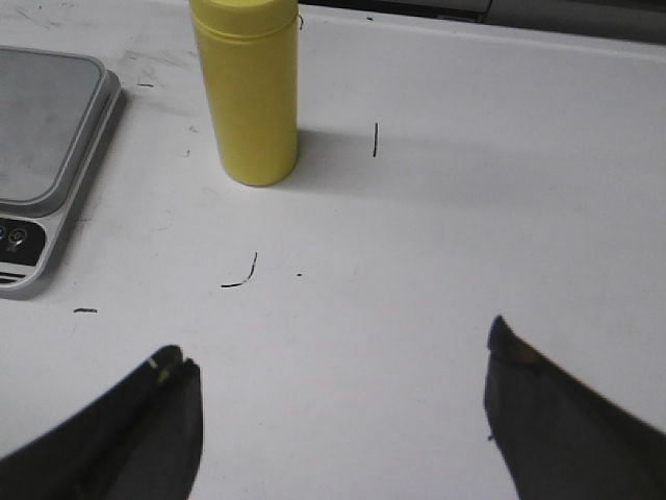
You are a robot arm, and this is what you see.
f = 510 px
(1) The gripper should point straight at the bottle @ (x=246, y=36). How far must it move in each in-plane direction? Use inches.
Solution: left 2.0, up 2.9
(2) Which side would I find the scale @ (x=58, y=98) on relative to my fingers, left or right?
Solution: left
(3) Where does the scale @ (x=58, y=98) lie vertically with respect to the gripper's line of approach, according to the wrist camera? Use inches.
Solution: up 1.3
